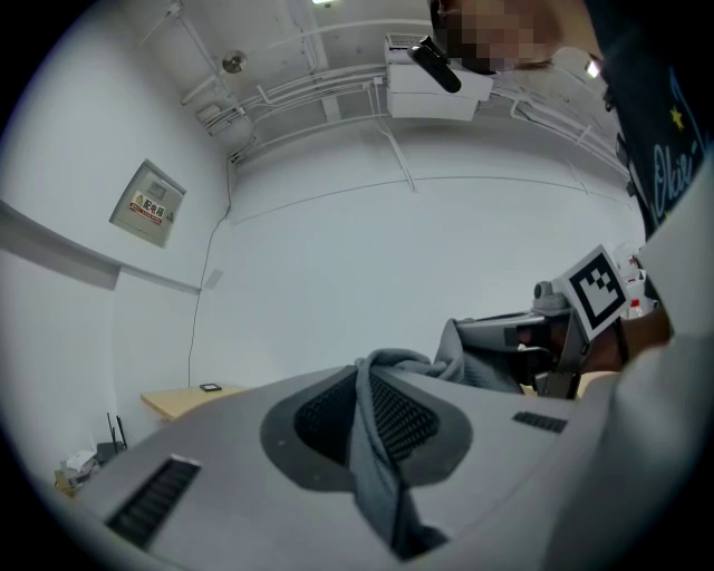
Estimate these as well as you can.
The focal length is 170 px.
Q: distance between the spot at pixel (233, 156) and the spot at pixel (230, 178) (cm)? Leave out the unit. 32.1
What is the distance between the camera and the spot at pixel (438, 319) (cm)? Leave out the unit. 92.3
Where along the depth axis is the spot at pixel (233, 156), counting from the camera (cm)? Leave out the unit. 145.4
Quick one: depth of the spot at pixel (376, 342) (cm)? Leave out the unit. 93.3
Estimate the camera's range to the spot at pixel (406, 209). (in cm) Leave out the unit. 115.3
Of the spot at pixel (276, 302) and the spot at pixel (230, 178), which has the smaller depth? spot at pixel (276, 302)
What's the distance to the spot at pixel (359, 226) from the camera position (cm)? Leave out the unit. 116.4
